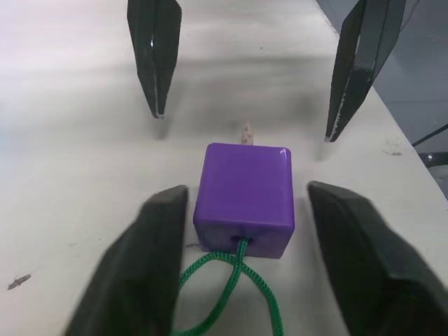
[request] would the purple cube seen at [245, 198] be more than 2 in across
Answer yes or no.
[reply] No.
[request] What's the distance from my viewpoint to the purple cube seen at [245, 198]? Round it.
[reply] Approx. 8 cm.
